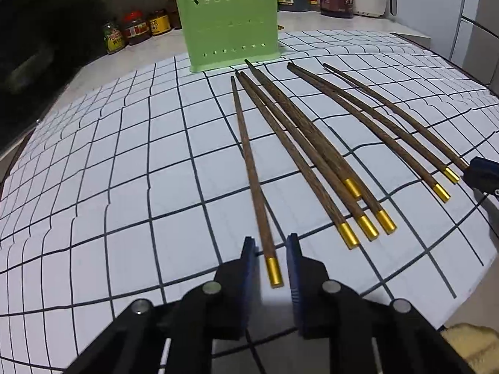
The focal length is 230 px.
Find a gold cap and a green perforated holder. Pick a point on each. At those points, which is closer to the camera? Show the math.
Gold cap: at (345, 231), depth ≈ 13.2 cm
Green perforated holder: at (228, 24), depth ≈ 25.5 cm
Compare the depths: 13.2 < 25.5
Closer to the camera: gold cap
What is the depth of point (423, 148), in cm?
17.3
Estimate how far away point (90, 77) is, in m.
0.425
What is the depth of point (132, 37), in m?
0.530
